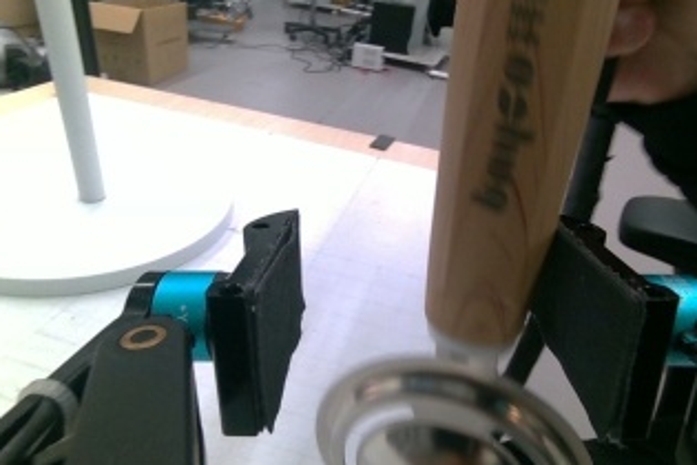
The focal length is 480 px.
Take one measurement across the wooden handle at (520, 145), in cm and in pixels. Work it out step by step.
Physical span ≈ 2.3 cm
Edges: (445, 127), (574, 159)
Span in pixels = √((574 - 445)² + (159 - 127)²) = 133 px
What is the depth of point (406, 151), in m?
0.590
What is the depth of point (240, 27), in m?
3.671
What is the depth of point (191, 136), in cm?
51.3
